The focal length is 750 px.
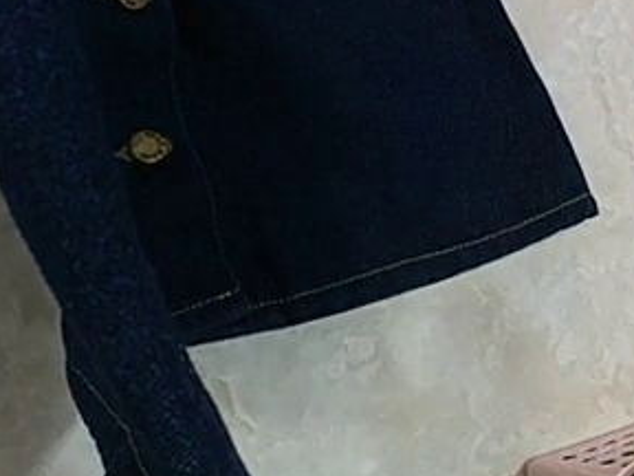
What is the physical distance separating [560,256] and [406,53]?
145 mm

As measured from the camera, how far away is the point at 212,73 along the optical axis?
0.345 metres

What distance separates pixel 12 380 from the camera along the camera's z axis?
307mm

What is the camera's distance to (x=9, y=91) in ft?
0.347

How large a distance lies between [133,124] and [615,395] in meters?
0.316

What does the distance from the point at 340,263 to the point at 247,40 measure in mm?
116

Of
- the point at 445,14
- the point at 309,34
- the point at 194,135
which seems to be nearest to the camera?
the point at 194,135

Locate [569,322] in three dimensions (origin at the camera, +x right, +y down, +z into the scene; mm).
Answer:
(145, 50, 416)

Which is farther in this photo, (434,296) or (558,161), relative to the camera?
(558,161)

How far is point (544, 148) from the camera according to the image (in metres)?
0.412

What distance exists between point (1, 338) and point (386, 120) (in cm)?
21.3

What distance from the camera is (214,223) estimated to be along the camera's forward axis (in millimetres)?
336

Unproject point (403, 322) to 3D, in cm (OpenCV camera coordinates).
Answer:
(4.4, 4.3, 37.7)

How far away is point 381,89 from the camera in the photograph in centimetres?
37.9

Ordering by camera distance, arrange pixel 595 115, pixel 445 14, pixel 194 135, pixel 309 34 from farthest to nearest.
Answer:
1. pixel 595 115
2. pixel 445 14
3. pixel 309 34
4. pixel 194 135

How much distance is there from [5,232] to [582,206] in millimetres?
314

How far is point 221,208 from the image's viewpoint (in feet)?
1.114

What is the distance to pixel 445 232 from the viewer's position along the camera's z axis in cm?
38.5

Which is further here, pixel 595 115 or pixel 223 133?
pixel 595 115

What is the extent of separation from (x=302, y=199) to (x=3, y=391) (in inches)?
6.43

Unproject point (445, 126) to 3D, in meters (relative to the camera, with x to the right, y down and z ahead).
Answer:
(0.068, -0.057, 0.390)

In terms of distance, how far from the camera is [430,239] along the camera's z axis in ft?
1.252

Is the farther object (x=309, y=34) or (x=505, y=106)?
(x=505, y=106)
